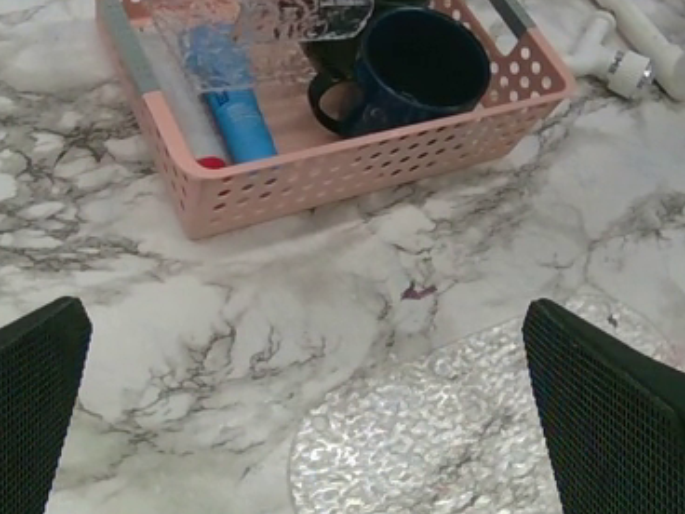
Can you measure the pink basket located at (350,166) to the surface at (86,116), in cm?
18.2cm

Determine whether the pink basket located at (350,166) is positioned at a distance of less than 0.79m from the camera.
Yes

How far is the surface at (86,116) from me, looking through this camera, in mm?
483mm

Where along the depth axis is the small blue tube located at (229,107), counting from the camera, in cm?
48.5cm

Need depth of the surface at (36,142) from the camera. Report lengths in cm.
46.2cm

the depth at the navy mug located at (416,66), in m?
0.520m

